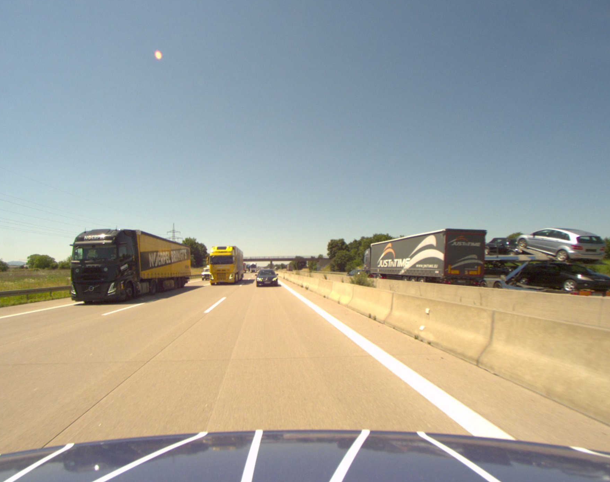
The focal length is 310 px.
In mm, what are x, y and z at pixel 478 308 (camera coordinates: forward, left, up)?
(8633, -4295, -1764)

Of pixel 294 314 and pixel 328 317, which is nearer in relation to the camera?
pixel 328 317

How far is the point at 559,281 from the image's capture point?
19.7 metres

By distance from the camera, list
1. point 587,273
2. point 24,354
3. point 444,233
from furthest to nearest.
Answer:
point 444,233 > point 587,273 > point 24,354

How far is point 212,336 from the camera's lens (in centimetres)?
730

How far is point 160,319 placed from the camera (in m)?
9.86

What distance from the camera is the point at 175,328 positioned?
27.4ft

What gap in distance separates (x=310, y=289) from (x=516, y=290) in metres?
12.8

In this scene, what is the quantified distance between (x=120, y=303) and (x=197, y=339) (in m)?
10.7

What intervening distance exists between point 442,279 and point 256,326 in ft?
53.8

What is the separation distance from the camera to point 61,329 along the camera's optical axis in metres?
8.16

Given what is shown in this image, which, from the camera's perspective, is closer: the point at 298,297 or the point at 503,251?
the point at 298,297

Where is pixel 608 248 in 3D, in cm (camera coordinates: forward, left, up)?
(1707, -1385, -48)

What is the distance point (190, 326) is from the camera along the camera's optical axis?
28.1ft

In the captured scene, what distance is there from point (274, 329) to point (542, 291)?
721 inches

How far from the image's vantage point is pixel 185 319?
32.7 feet

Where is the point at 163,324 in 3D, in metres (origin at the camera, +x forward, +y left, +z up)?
(8.95, 4.39, -2.54)

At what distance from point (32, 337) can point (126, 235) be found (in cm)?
927

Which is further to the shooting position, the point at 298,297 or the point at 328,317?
the point at 298,297

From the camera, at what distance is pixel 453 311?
9632 mm

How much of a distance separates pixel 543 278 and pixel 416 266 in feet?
23.8

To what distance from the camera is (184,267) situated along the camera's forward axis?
27070mm

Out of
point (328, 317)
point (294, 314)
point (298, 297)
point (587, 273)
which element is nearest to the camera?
point (328, 317)
